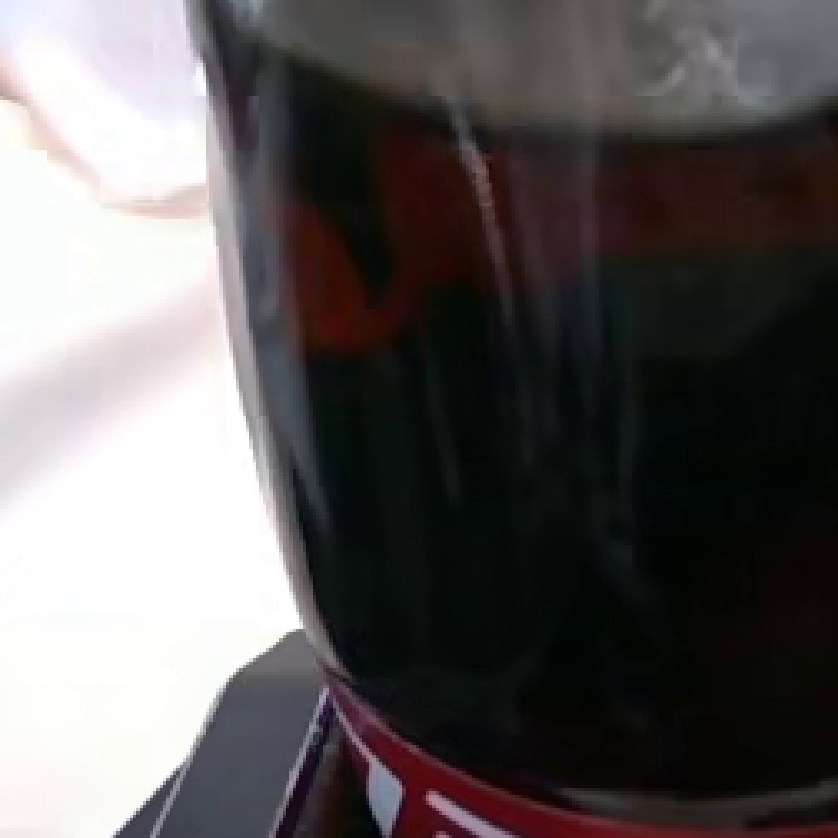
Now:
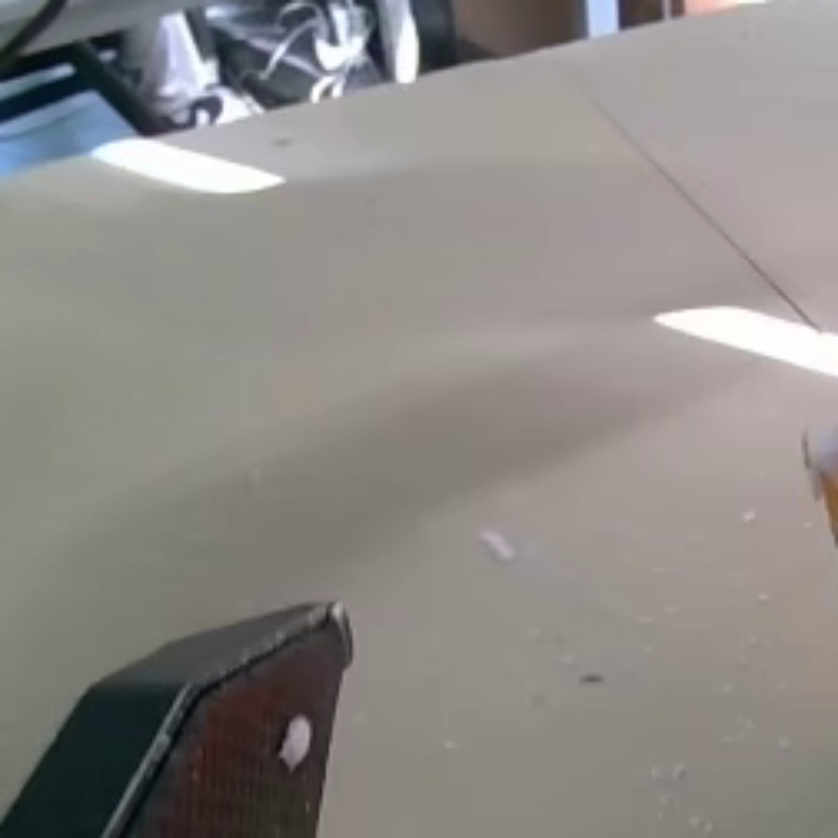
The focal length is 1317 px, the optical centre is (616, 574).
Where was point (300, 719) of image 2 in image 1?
on the gripper
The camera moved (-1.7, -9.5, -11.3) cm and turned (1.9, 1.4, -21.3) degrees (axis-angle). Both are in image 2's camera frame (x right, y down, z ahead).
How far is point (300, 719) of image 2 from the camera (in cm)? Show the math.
Same point in image 1: it moves with the camera, so can't triangulate
Estimated depth ~ 9.0 cm
